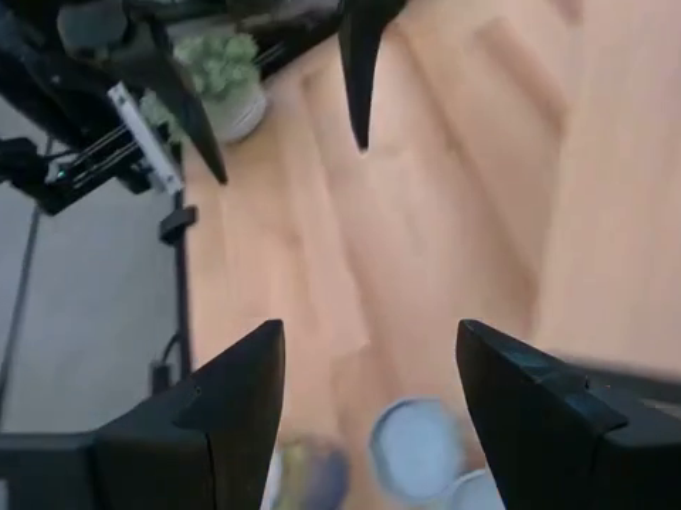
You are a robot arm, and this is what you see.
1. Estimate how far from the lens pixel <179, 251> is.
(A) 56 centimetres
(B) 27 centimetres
A
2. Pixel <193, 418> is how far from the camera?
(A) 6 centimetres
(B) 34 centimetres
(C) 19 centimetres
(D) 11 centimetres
A
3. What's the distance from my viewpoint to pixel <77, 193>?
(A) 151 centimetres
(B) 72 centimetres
B
